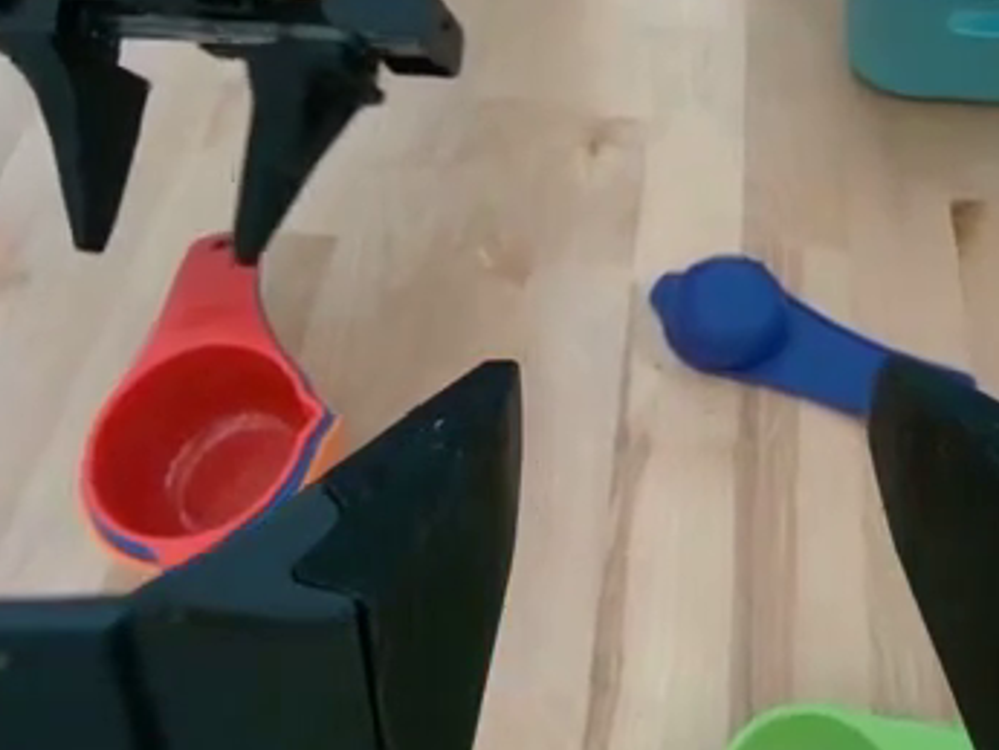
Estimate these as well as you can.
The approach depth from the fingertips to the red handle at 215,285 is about 9.3 in.
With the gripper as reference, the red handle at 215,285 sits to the left.
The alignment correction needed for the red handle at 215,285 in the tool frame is 6.5 in left and 3.2 in down.
